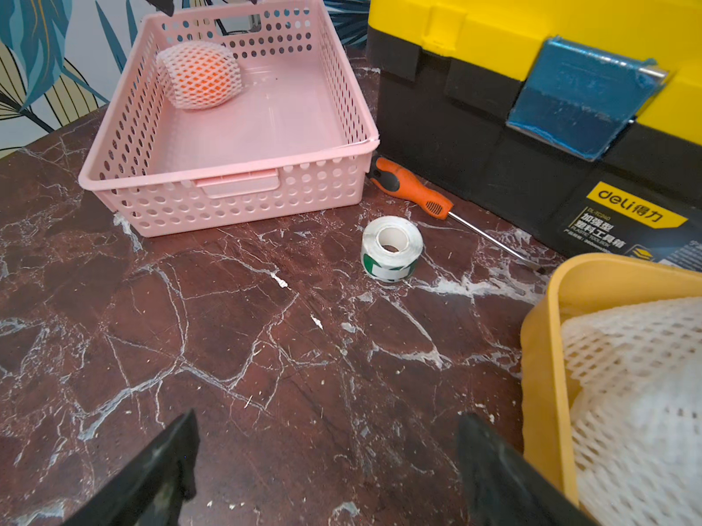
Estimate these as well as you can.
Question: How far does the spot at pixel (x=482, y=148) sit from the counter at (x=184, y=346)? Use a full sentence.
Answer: The vector from the counter at (x=184, y=346) to the spot at pixel (x=482, y=148) has a length of 311 millimeters.

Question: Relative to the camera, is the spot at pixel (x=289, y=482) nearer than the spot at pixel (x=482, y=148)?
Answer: yes

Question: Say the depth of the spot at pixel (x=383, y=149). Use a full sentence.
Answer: In camera coordinates, the spot at pixel (x=383, y=149) has a depth of 358 millimeters.

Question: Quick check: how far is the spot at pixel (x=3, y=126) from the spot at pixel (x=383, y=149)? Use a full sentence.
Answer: The real-world distance between the spot at pixel (x=3, y=126) and the spot at pixel (x=383, y=149) is approximately 551 millimeters.

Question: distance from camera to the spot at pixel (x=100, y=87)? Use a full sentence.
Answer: The range from the camera to the spot at pixel (x=100, y=87) is 458 millimeters.

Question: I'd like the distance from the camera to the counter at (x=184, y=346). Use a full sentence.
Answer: From the look of it, the counter at (x=184, y=346) is 240 millimeters from the camera.

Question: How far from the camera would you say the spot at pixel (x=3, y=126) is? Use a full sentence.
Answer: The picture puts the spot at pixel (x=3, y=126) at a depth of 385 millimeters.

